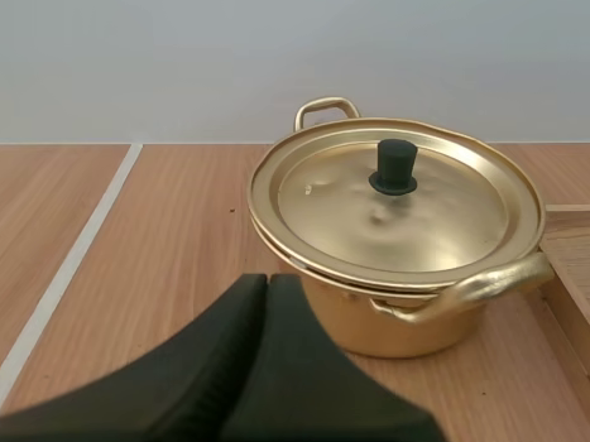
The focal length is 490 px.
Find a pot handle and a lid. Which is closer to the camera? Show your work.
Pot handle: pixel (526, 273), depth ~ 20.4 cm
Lid: pixel (380, 203), depth ~ 27.0 cm
Compare the depths: 20.4 < 27.0
Answer: pot handle
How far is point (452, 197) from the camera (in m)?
0.28
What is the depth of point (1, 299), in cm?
30.6
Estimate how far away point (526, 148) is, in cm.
50.0
